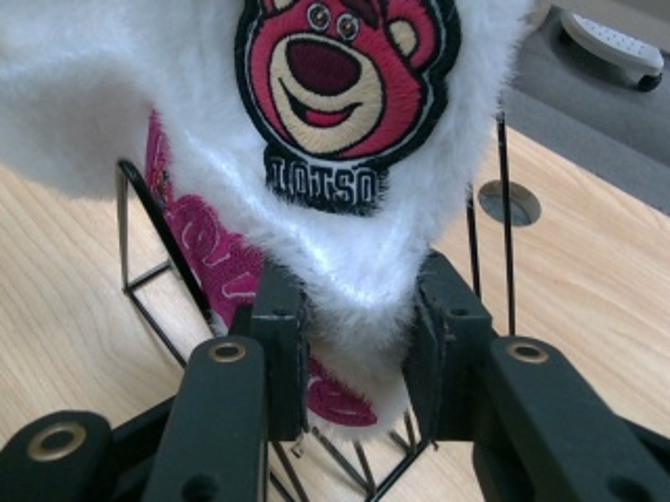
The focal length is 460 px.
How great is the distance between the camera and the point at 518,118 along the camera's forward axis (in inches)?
55.24

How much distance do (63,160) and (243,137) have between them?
0.10 m

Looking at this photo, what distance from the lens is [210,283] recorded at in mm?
114

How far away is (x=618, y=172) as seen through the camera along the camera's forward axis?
128.9cm

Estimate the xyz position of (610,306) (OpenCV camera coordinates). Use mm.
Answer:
(185, 37, 315)

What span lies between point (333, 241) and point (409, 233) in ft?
0.05

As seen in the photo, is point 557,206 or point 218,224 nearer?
point 218,224

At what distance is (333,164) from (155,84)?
0.147 ft

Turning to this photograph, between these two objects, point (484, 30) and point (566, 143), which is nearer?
point (484, 30)

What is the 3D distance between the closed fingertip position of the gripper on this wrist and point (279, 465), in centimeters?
16.3

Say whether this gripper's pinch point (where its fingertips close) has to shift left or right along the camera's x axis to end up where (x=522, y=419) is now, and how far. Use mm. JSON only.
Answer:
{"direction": "right", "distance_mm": 21}

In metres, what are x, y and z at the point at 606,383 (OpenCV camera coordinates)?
(0.163, 0.080, 0.281)

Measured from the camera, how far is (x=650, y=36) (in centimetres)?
109.1

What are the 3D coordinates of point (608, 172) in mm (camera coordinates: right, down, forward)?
(752, -217, 1286)

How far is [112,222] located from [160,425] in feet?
0.94

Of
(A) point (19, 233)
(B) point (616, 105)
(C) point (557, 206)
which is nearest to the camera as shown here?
(A) point (19, 233)

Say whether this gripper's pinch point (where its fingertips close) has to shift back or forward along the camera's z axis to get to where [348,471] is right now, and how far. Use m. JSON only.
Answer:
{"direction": "forward", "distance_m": 0.125}

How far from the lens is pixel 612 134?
138.8 centimetres

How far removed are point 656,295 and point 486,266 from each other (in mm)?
118

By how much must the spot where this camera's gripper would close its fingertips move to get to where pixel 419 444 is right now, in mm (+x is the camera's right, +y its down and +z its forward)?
(42, 98, 135)

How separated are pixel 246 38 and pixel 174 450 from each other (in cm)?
7.3

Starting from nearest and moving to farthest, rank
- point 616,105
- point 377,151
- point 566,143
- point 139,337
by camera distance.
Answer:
point 377,151
point 139,337
point 566,143
point 616,105

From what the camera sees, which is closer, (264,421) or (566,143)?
(264,421)

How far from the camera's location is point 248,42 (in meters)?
0.09

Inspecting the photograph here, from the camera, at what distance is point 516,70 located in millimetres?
1564

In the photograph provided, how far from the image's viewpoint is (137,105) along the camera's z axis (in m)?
0.12

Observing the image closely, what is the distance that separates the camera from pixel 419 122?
83 mm
